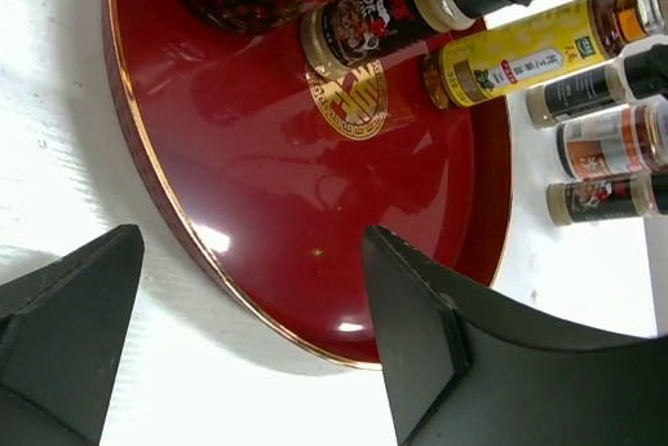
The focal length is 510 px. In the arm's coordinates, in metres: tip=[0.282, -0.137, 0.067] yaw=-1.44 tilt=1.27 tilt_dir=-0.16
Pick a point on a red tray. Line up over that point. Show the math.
Red tray: at (250, 163)
Going straight down, the gripper lands at: (194, 247)
Offset right in the picture ≈ 0.042 m
Offset up in the picture ≈ 0.044 m
Picture right, in the arm's axes = (cos(yaw), sin(yaw)) = (cos(-1.44), sin(-1.44)) = (0.130, -0.991)
Picture up, in the arm's axes = (-sin(yaw), cos(yaw)) = (0.991, 0.130)
Move = offset right × picture right + offset up × picture up = 0.042 × (0.130, -0.991) + 0.044 × (0.991, 0.130) = (0.049, -0.036) m
New position = tip + move = (0.282, -0.137) + (0.049, -0.036) = (0.331, -0.173) m
Length of the move = √(0.049² + (-0.036)²) = 0.061 m
Already lined up (within 0.02 m)? 0.061 ≥ 0.02, so no
